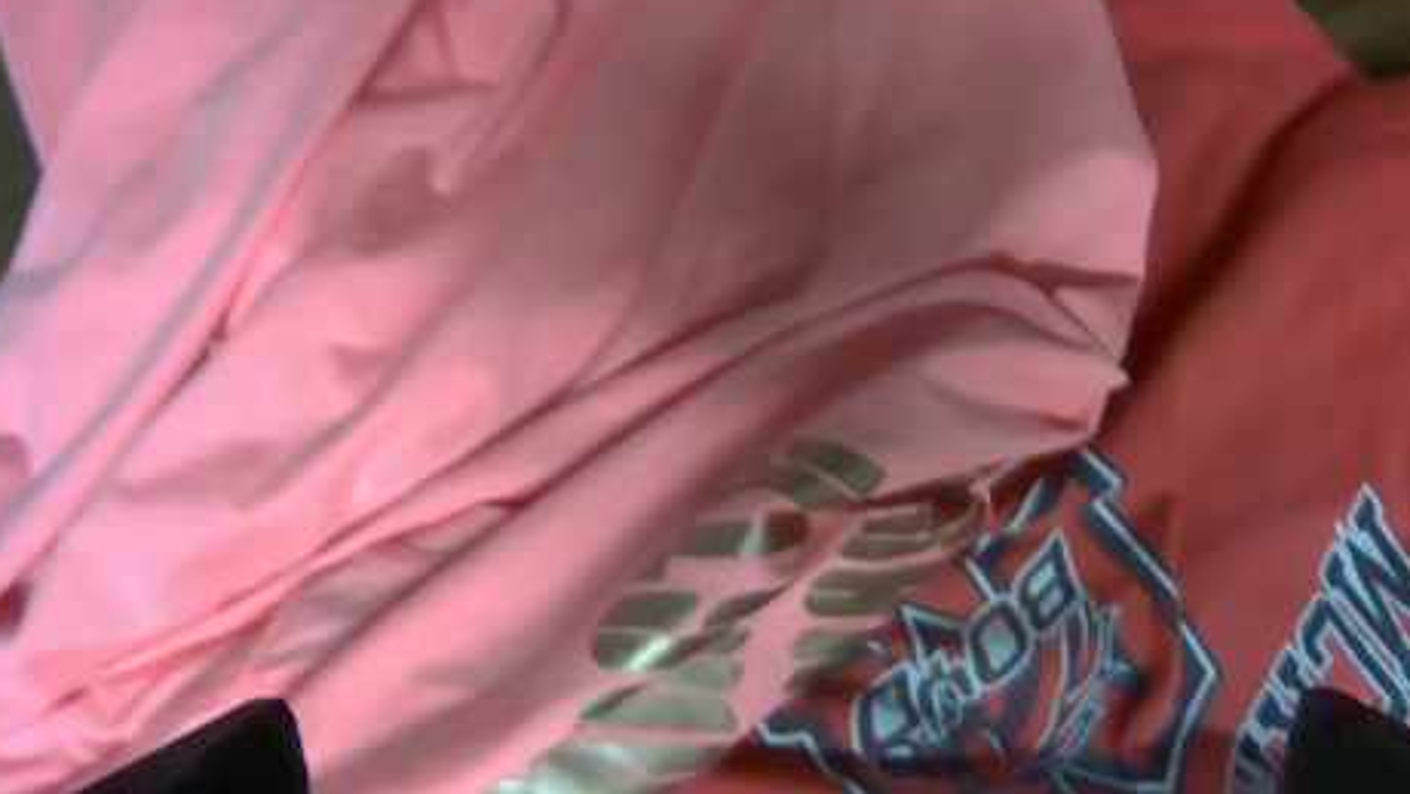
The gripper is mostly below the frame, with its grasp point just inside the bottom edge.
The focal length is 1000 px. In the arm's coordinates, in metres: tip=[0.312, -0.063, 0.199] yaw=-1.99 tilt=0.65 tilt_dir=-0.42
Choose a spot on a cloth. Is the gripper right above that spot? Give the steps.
Cloth: at (580, 262)
Where the gripper would land: (785, 684)
Error right in the image ≈ -0.061 m
Error up in the image ≈ 0.120 m
Image right, in the arm's axes = (cos(yaw), sin(yaw)) = (cos(-1.99), sin(-1.99)) = (-0.407, -0.913)
Image up, in the arm's axes = (-sin(yaw), cos(yaw)) = (0.913, -0.407)
Move = error right * image right + error up * image up = -0.061 * (-0.407, -0.913) + 0.120 * (0.913, -0.407) = (0.134, 0.007) m
New position = tip + move = (0.312, -0.063) + (0.134, 0.007) = (0.446, -0.056) m
Length of the move = sqrt(0.134^2 + 0.007^2) = 0.134 m
Lined up (within 0.02 m)? 0.134 >= 0.02, so no
